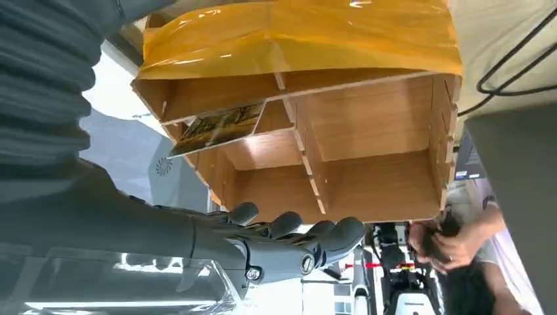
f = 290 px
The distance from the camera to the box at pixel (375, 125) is 9.5 inches.
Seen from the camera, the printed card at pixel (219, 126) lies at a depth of 6.8 inches.
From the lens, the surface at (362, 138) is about 10.0 inches away.
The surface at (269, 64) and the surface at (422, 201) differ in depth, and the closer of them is the surface at (269, 64).
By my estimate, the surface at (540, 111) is 12.3 inches from the camera.
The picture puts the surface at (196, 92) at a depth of 8.2 inches.
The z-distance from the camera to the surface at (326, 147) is 10.5 inches.
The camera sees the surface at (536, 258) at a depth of 8.2 inches.
